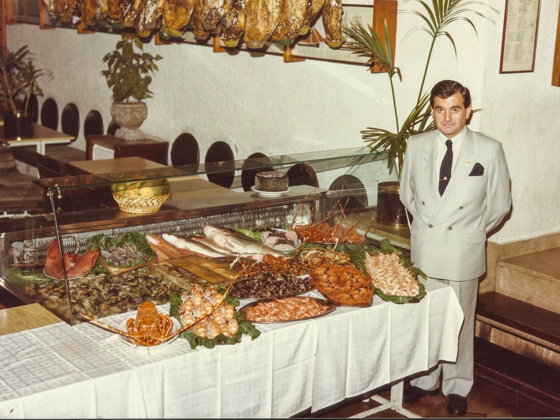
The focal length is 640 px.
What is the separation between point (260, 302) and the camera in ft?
8.50

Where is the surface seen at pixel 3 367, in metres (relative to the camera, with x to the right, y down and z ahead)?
(-0.93, 0.53, 2.15)

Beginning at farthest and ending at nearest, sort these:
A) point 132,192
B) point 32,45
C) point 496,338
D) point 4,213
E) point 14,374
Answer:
point 32,45 > point 4,213 > point 496,338 > point 132,192 > point 14,374

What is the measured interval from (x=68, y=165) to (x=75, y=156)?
6.60 ft

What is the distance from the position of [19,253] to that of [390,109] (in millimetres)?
2521

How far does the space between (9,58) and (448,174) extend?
6527mm

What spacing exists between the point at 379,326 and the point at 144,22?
208 centimetres

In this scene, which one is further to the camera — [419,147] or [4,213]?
[4,213]

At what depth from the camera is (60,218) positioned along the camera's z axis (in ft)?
8.64

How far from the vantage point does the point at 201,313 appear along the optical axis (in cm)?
234

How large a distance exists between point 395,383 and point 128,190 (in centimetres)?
164

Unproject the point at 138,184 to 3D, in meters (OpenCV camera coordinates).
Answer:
(-0.59, -0.11, 2.68)

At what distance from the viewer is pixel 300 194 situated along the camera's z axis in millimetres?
3242

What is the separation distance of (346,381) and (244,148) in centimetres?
323

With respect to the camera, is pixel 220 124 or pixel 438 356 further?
pixel 220 124

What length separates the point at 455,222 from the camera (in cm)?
304

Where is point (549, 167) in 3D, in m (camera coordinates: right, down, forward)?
(1.74, -0.27, 4.13)

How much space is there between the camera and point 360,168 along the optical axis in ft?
10.9

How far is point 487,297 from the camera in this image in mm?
3907

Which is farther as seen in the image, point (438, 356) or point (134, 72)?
point (134, 72)

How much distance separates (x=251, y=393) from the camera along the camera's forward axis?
240 centimetres

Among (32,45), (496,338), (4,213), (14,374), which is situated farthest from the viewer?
(32,45)

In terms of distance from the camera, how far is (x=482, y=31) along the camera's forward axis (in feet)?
11.8
